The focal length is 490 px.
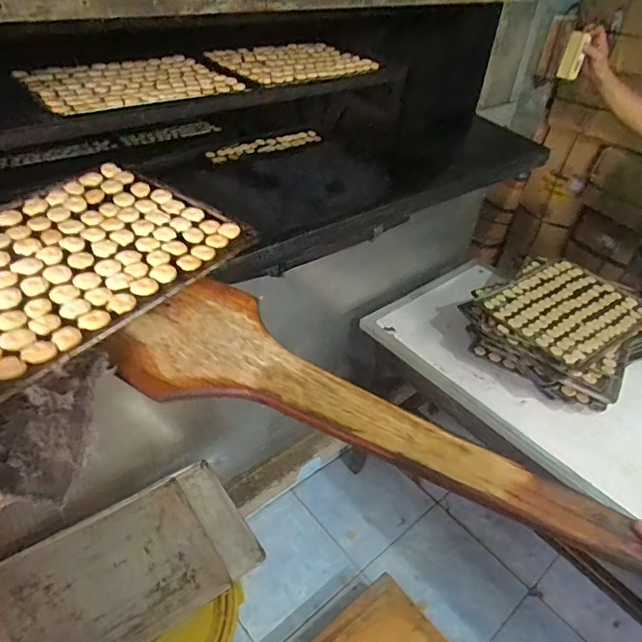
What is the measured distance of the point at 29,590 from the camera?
3.518ft

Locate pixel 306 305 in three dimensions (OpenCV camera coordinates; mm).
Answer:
(-48, -51, 1622)

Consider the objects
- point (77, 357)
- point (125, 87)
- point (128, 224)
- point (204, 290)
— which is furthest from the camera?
point (125, 87)

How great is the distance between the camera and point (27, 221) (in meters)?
0.71

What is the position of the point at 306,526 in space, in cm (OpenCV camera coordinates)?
(-5.2, 74.4, 176.2)

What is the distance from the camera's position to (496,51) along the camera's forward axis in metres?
1.32

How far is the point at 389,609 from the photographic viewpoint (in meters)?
1.43

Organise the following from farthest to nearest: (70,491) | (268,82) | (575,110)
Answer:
(575,110) → (268,82) → (70,491)

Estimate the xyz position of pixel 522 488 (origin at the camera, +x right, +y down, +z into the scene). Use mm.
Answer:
(206, 171, 497)

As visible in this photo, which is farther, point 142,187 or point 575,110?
point 575,110

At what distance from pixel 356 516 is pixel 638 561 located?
4.754 ft

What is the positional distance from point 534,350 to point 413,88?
851 mm

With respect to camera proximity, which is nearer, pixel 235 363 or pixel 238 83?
pixel 235 363

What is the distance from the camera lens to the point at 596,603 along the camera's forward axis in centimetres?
157.4

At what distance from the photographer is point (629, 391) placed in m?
1.37

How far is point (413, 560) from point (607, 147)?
2160mm

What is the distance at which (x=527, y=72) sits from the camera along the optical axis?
4.812 feet

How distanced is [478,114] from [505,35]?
0.20 metres

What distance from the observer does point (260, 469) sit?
5.510 feet

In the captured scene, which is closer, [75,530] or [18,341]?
[18,341]

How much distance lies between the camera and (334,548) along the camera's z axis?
1719 millimetres

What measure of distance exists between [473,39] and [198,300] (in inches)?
45.10

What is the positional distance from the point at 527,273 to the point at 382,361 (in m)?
0.54
